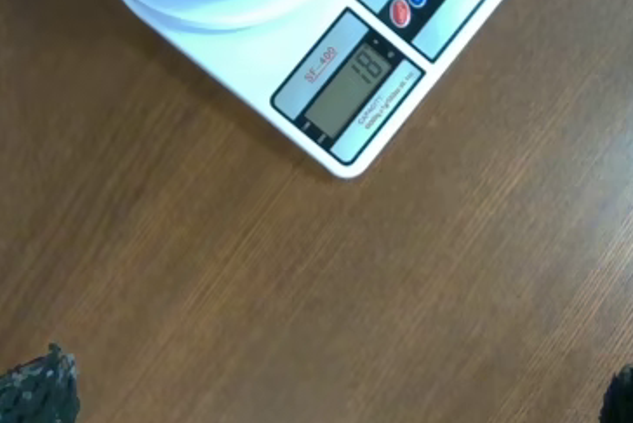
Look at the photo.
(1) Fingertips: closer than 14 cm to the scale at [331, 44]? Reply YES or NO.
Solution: NO
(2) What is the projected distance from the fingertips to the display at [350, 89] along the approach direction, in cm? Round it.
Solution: 23 cm
